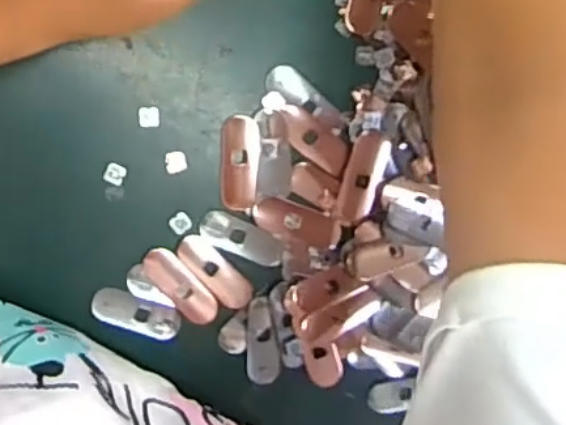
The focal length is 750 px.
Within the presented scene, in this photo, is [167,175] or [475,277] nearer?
[475,277]

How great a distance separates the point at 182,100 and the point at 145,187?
1.98 inches

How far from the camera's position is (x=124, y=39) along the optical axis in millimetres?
372

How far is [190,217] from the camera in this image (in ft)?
1.32

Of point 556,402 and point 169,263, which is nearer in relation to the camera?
point 556,402

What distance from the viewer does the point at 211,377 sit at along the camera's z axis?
0.42 metres

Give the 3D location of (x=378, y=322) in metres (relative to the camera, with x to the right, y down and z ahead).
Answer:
(0.049, 0.060, 0.440)

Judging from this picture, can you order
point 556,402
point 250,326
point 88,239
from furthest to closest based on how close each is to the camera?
point 250,326
point 88,239
point 556,402

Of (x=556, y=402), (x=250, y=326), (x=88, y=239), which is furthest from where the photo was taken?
(x=250, y=326)

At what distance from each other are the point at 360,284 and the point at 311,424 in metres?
0.09

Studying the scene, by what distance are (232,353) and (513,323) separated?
0.18 m

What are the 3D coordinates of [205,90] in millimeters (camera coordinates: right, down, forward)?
(-41, -64, 392)

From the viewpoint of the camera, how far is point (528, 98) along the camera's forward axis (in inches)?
11.44

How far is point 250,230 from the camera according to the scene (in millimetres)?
415

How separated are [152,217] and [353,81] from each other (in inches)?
5.13

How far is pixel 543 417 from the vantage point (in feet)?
0.89

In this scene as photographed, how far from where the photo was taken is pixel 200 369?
0.42m

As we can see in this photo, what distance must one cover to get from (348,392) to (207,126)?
175mm

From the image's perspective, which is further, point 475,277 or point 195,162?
point 195,162

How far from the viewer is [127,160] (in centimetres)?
38.5

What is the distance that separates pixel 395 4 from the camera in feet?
1.35

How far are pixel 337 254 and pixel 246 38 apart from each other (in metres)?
0.13

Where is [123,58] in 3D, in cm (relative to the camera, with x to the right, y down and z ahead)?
(-8.2, -7.9, 37.2)
